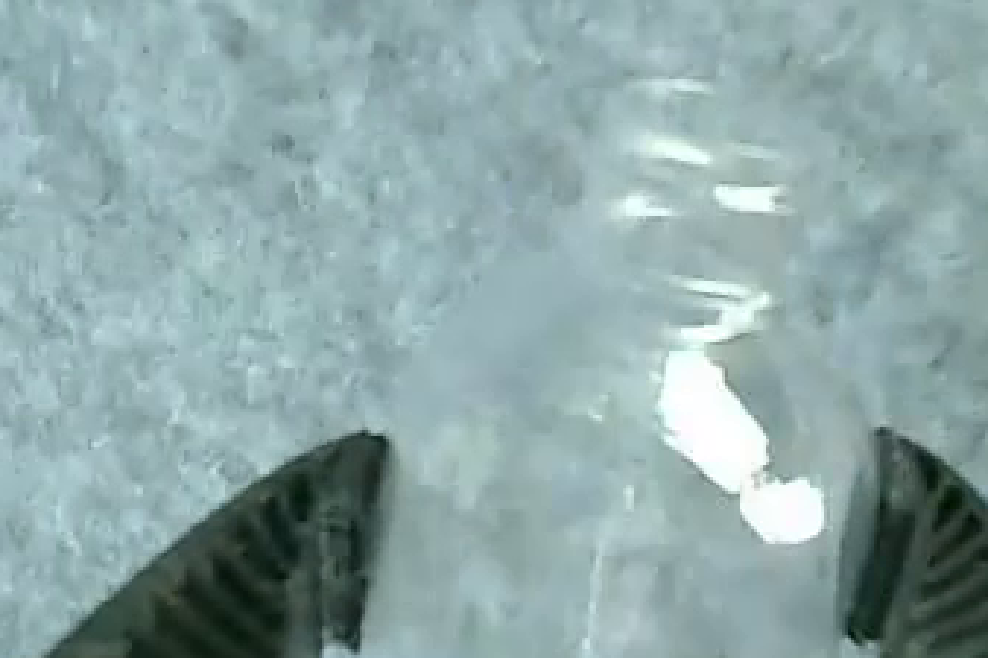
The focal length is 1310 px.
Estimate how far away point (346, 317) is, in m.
0.213
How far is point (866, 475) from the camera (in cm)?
12.6
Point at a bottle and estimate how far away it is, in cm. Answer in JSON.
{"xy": [521, 624], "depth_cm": 13.5}
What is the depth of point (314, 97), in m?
0.209
